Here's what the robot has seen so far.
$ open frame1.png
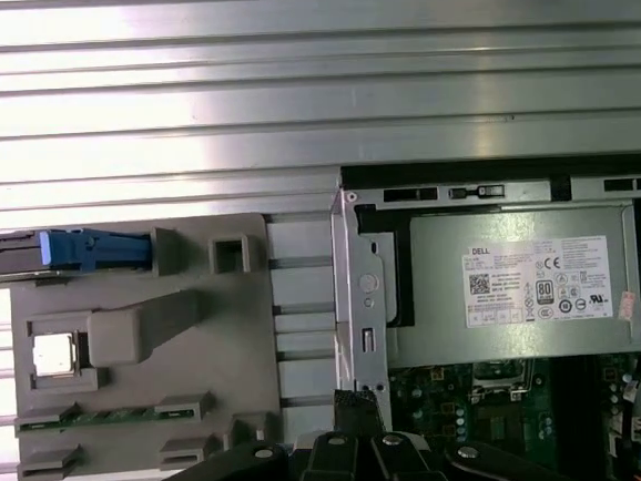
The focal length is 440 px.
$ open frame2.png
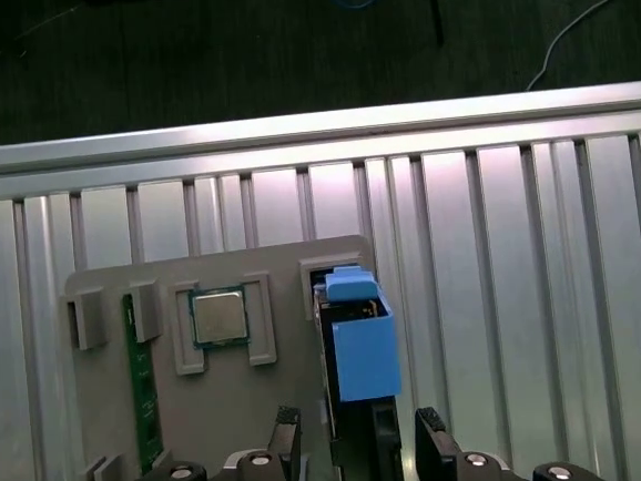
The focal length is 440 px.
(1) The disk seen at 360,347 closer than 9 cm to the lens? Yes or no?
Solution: No.
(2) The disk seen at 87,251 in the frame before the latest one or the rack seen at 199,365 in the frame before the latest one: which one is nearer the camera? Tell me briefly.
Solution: That's the disk.
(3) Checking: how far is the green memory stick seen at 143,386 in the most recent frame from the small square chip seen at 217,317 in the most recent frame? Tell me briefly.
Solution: approx 6 cm
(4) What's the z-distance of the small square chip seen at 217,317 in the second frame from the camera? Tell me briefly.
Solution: Roughly 28 cm from the viewpoint.
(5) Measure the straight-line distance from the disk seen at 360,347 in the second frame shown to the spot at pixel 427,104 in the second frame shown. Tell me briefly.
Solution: About 22 cm, straight-line.
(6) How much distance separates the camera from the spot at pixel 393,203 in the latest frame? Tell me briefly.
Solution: I'd say 31 cm.
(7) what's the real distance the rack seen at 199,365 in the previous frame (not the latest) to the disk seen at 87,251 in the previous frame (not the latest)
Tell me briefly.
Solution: About 16 cm, straight-line.
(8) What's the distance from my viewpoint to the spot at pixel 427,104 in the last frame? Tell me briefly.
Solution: 31 cm.
